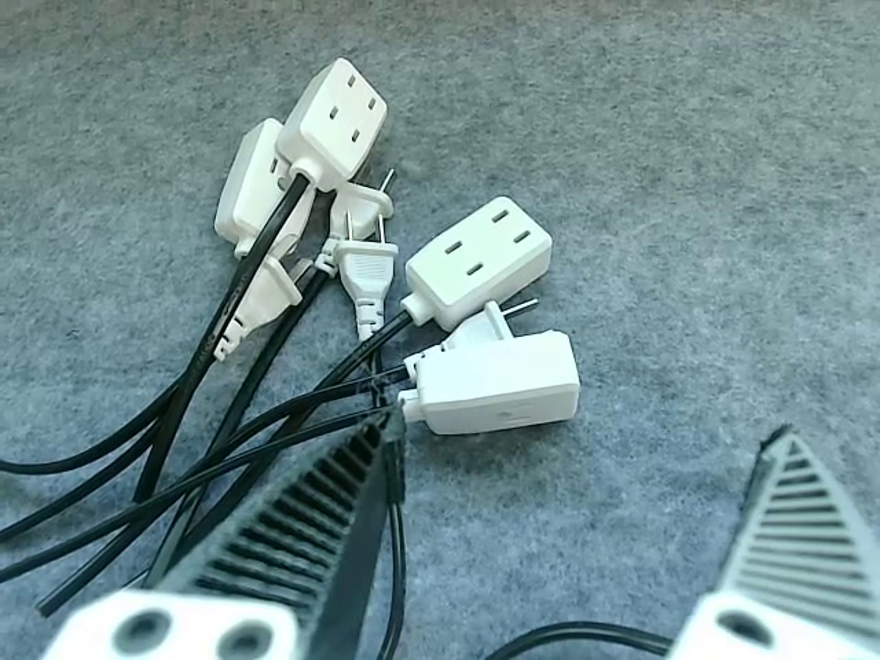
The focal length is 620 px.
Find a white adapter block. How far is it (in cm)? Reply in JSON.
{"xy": [520, 381], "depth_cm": 19.9}
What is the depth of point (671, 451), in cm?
22.1
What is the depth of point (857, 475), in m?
0.210
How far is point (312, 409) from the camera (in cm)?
23.2
